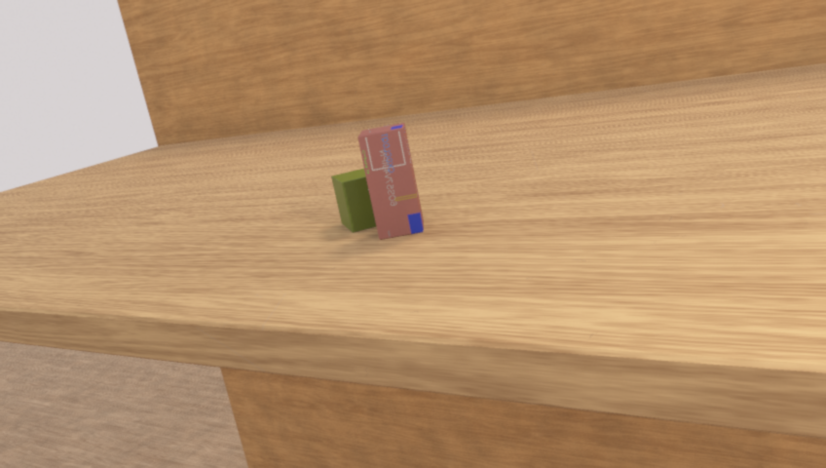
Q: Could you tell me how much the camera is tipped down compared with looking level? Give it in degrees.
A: 15 deg
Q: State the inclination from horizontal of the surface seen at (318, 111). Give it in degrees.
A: 90 deg
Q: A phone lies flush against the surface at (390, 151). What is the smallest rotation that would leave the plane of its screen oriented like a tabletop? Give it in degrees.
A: 90 deg
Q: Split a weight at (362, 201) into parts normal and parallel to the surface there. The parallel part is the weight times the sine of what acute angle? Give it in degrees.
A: 90 deg
